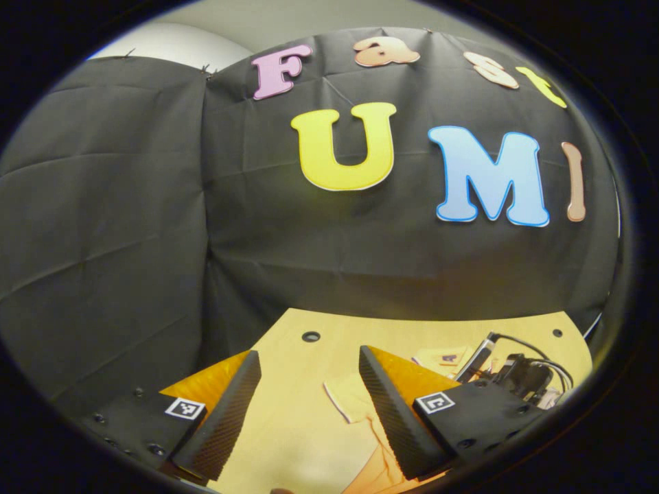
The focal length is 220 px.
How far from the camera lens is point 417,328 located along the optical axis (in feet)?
2.090

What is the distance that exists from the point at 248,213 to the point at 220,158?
343 mm

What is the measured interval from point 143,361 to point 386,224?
3.448ft

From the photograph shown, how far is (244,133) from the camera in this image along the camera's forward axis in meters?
0.783

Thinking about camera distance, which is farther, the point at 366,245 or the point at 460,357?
the point at 366,245

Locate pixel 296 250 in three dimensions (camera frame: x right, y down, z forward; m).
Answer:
(-0.117, 0.015, 0.766)

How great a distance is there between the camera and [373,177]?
66.0 cm

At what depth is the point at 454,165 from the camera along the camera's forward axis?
1.860ft

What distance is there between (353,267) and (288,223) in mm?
289

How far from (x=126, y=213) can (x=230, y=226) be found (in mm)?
445

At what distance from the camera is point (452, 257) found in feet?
1.974

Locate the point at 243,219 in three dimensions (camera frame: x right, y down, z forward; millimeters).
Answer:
(-345, -126, 829)

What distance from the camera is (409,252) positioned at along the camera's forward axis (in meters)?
0.648

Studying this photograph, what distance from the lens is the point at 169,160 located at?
26.91 inches

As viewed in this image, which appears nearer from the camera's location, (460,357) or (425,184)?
(460,357)

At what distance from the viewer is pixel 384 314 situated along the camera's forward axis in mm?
708

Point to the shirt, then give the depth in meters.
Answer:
(347,402), 0.367 meters
